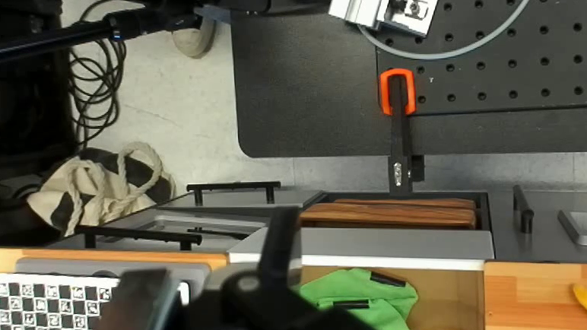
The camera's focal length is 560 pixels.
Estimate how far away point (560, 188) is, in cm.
119.3
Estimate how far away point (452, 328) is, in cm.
78.8
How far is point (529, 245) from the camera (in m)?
0.739
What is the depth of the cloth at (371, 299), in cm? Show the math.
Real span: about 13.3 cm
Opposite edges: (322, 277), (408, 315)
Apparent span = sqrt((408 - 322)^2 + (315 - 277)^2) = 94 px
Distance from the camera = focal length * real span / apparent span = 560 * 13.3 / 94 = 79.2 cm
